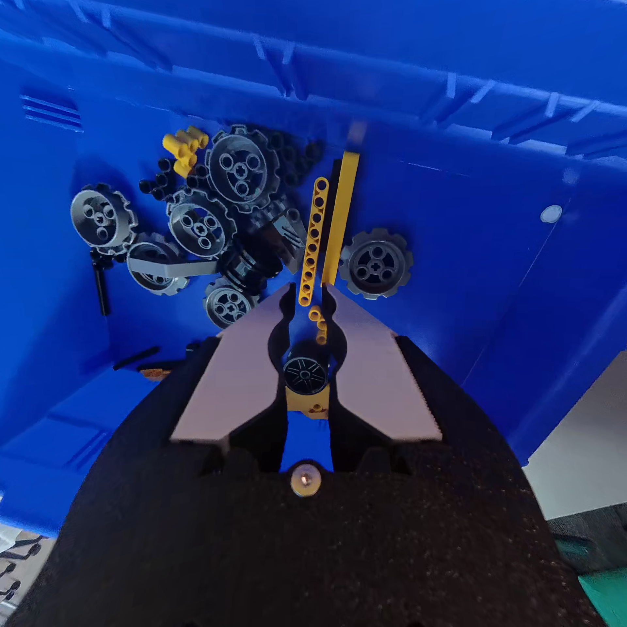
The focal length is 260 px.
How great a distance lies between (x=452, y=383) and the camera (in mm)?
78

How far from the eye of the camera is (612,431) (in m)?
0.181

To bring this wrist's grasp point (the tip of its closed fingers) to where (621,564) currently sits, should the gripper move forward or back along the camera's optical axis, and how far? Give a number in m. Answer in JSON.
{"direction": "forward", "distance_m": 1.093}

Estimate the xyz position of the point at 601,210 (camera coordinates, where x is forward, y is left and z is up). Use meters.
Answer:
(0.114, -0.125, 0.045)

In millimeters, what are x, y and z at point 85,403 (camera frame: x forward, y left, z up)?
(184, 159, -63)

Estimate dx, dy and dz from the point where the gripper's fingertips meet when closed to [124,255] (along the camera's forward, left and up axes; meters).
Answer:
(0.015, 0.120, 0.022)

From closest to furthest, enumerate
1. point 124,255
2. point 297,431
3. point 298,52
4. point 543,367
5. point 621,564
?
point 298,52 < point 543,367 < point 124,255 < point 297,431 < point 621,564

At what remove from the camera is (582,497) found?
0.208 metres

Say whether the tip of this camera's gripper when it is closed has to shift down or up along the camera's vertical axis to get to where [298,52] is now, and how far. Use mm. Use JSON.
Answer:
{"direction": "up", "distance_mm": 48}

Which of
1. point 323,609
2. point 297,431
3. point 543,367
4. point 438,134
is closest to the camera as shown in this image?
point 323,609

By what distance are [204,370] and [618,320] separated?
155mm

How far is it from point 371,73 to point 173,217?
116 mm

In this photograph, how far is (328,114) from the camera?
0.096m

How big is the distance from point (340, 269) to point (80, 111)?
163 mm

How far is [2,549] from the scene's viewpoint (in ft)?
4.417

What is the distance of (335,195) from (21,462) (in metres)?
0.229

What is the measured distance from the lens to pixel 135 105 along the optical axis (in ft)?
0.449

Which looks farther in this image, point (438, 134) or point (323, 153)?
point (323, 153)

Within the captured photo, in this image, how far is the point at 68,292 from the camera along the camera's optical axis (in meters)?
0.165

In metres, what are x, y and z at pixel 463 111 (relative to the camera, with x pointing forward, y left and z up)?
(0.072, -0.041, 0.055)

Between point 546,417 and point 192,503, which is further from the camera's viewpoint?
point 546,417

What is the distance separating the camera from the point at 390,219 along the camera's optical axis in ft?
0.472

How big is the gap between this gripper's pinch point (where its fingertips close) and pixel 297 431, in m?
0.110

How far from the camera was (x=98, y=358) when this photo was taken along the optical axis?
200mm

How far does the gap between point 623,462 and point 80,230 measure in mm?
393

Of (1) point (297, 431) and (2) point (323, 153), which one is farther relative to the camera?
(1) point (297, 431)

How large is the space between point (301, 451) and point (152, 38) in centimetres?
20.7
